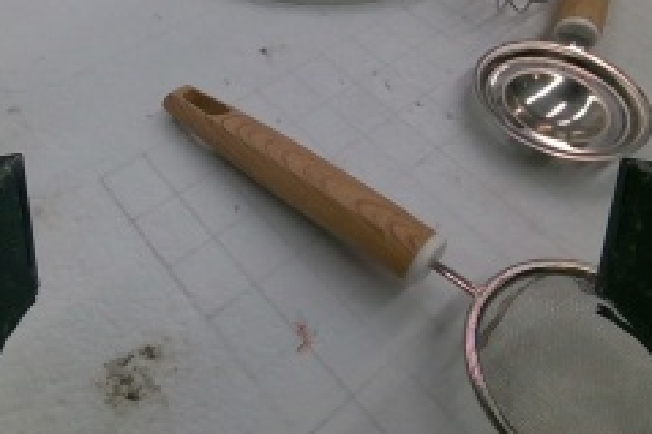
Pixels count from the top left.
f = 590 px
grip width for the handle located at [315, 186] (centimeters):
1.9
